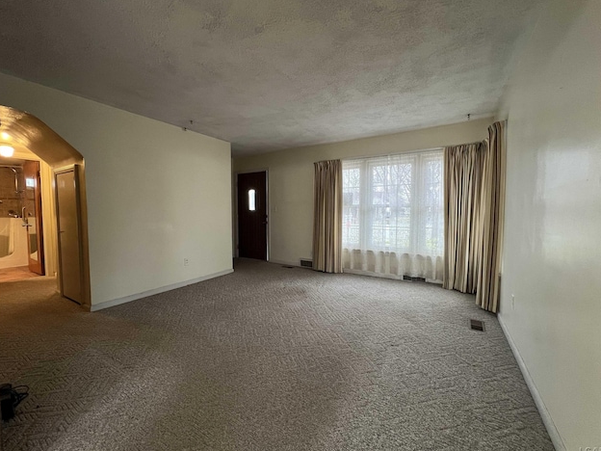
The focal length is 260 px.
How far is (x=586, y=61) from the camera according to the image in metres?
1.15

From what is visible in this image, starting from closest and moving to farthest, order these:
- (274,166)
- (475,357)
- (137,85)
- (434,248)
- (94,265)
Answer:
(475,357)
(137,85)
(94,265)
(434,248)
(274,166)

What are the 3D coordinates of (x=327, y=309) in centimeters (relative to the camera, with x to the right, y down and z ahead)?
(34, 106, 322)

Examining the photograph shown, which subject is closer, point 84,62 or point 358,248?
point 84,62

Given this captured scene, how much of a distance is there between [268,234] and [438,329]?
13.8 feet

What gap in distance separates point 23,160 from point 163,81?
17.2ft

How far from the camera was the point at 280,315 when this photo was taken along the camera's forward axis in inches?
120

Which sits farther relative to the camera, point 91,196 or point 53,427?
point 91,196

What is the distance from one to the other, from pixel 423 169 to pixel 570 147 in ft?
10.1

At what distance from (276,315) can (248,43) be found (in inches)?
107

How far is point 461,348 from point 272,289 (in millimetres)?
2584

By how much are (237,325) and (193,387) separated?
39.1 inches

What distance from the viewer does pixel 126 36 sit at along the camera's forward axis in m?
1.93

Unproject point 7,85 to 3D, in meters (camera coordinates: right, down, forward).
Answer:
(-2.82, -1.34, 2.44)

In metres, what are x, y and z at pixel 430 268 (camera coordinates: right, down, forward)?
(2.15, 0.71, 4.27)

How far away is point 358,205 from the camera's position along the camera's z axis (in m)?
4.89

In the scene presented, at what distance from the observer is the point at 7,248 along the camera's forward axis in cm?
545

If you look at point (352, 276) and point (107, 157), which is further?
point (352, 276)

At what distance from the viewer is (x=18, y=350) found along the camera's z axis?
2.26 m

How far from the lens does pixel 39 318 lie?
116 inches

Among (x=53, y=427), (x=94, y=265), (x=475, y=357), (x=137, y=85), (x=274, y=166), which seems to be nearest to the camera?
(x=53, y=427)

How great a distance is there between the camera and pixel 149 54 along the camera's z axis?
7.06 feet

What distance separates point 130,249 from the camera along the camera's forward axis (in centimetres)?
350
